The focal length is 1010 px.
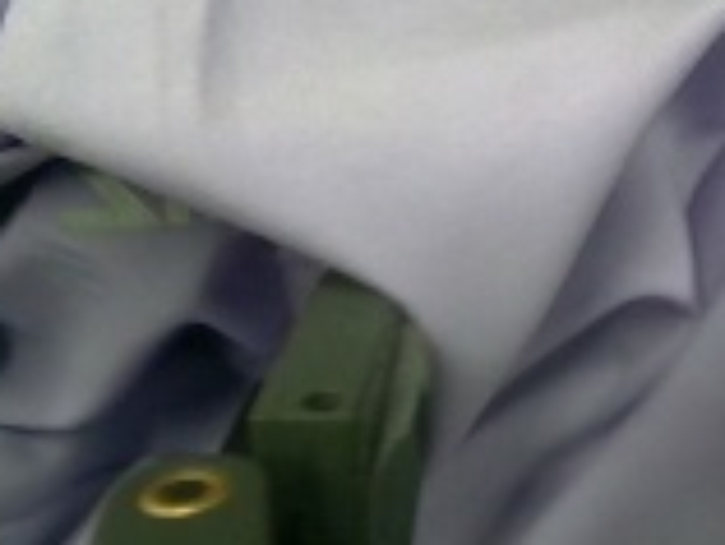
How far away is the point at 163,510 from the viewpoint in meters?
0.07

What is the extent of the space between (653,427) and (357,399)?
0.03 m

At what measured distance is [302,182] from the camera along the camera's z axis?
0.09 metres

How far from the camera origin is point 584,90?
0.09m

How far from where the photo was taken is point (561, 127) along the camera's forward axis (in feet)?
0.29

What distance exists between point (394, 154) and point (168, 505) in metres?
0.04

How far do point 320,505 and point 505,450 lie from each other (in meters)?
0.03

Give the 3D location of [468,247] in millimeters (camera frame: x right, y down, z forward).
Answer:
(10, -2, 89)

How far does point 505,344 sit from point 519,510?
0.02m

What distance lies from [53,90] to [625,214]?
0.06m

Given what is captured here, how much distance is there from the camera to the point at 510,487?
96 mm

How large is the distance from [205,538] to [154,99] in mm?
48

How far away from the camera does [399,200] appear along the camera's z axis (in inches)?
3.59

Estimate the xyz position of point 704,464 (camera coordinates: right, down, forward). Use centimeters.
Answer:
(3.3, 1.9, 9.5)

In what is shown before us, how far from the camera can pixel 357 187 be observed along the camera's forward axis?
9.2cm

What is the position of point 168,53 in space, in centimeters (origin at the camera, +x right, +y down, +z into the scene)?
(-1.9, -2.2, 10.2)

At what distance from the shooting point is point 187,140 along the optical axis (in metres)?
0.10

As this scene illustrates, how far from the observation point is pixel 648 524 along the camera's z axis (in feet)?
0.31
